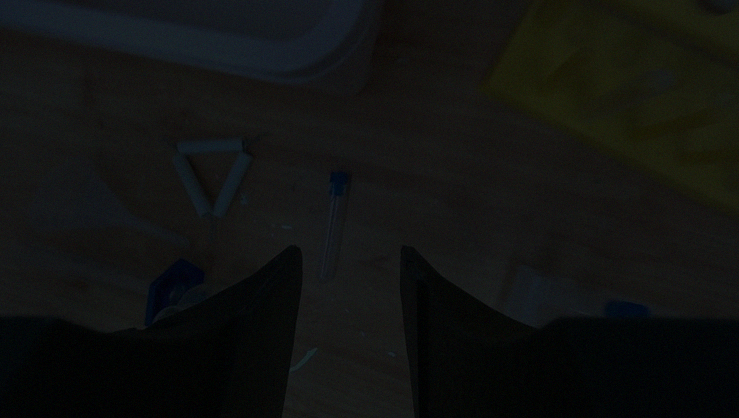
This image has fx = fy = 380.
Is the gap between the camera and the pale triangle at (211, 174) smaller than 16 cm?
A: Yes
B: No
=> B
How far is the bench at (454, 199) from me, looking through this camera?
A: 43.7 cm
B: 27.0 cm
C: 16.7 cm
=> B
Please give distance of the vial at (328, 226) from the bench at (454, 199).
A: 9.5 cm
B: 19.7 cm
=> A
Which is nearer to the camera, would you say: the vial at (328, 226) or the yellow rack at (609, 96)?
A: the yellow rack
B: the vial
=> A
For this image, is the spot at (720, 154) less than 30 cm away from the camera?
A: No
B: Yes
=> B
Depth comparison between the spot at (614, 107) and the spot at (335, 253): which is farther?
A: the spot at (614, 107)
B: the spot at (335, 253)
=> B
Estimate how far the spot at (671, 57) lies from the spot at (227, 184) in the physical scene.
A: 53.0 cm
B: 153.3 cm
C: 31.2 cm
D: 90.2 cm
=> C
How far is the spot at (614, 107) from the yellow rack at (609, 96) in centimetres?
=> 1.0 cm
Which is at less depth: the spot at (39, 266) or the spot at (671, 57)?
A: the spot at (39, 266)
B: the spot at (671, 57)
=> B
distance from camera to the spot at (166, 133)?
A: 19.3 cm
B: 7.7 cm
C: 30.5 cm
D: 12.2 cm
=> C
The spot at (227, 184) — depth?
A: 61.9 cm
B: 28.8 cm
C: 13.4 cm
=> B
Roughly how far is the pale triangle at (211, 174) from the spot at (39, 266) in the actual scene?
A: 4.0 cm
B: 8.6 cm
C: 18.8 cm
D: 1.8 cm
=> C
